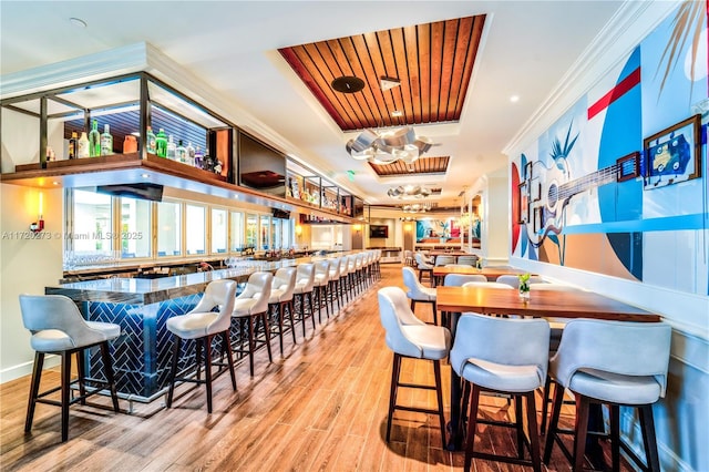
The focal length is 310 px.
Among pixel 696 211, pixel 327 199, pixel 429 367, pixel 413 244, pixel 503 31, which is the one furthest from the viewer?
pixel 413 244

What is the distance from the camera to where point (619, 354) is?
5.22 feet

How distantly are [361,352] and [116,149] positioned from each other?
15.5ft

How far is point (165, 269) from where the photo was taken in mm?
5242

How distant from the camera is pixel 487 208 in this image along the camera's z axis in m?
7.20

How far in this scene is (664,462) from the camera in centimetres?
182

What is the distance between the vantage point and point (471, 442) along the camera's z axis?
5.70 feet

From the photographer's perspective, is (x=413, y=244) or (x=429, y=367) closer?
(x=429, y=367)

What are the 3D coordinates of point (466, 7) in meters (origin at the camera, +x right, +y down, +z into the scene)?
(0.77, -1.57, 2.11)

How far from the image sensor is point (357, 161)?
641cm

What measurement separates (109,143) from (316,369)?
3.00m

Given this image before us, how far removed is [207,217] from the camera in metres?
7.75

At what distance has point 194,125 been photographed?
11.8 ft

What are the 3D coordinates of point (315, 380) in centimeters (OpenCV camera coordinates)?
(-40, 146, 309)

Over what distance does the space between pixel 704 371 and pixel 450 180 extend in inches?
282

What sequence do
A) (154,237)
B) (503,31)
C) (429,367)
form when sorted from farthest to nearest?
(154,237) > (429,367) > (503,31)

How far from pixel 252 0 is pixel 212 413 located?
10.1 ft

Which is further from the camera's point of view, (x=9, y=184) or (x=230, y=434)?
(x=9, y=184)

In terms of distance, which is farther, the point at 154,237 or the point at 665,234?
the point at 154,237

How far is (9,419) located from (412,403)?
3.24 m

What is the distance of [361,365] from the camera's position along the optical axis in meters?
3.50

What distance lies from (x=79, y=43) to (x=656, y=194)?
14.4 feet

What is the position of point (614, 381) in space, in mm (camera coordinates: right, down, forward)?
(1386, 777, 1640)
